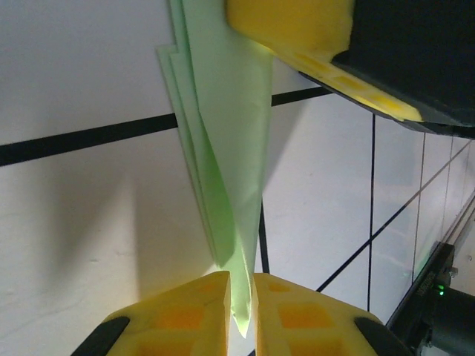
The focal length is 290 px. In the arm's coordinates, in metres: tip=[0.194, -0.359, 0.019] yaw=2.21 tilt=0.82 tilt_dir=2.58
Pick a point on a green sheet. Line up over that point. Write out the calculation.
Green sheet: at (218, 72)
Where the gripper would land: (217, 274)
Gap right in the image ≈ 0.000 m
Gap up in the image ≈ 0.066 m
Image right, in the arm's axes = (cos(yaw), sin(yaw)) = (cos(2.21), sin(2.21)) = (-0.597, 0.803)
Image up, in the arm's axes = (-sin(yaw), cos(yaw)) = (-0.803, -0.597)
Move = gap right · image right + gap up · image up = 0.000 · (-0.597, 0.803) + 0.066 · (-0.803, -0.597) = (-0.053, -0.039) m
Goal = tip + move = (0.194, -0.359) + (-0.053, -0.039) = (0.141, -0.398) m
Length of the move = √((-0.053)² + (-0.039)²) = 0.066 m
Lined up before the move (within 0.02 m)? 0.066 ≥ 0.02, so no
